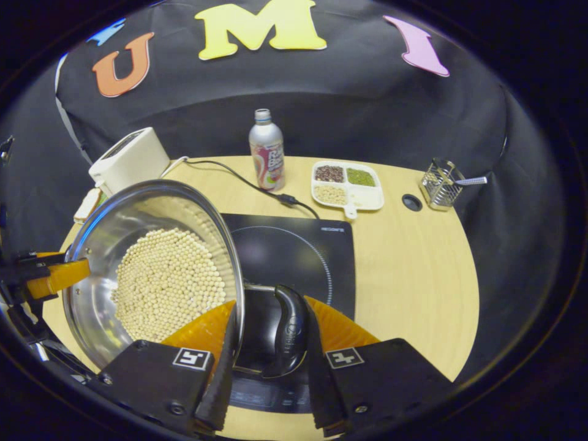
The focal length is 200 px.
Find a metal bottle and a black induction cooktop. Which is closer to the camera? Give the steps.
Metal bottle: at (267, 149), depth ≈ 33.9 cm
Black induction cooktop: at (296, 257), depth ≈ 27.4 cm
Compare the depths: 27.4 < 33.9
Closer: black induction cooktop
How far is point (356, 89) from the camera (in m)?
0.37
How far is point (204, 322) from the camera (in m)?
0.10
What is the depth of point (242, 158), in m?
0.56
